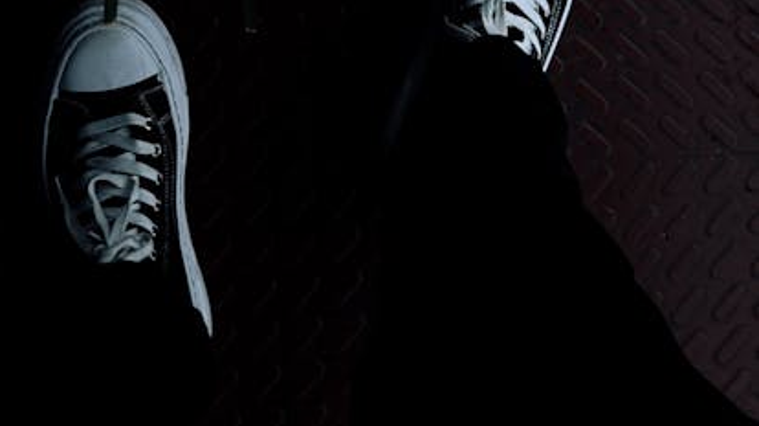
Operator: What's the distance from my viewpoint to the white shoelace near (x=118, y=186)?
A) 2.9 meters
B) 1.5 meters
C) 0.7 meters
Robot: B) 1.5 meters
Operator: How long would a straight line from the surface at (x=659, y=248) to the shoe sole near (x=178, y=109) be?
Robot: 0.4 meters.
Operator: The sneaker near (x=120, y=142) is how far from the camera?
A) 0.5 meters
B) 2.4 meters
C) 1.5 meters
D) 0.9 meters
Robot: C) 1.5 meters
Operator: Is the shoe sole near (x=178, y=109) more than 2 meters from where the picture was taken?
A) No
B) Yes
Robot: A) No
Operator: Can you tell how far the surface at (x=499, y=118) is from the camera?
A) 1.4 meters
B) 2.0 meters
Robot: A) 1.4 meters
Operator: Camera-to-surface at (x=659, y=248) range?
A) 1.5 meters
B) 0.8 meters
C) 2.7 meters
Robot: A) 1.5 meters
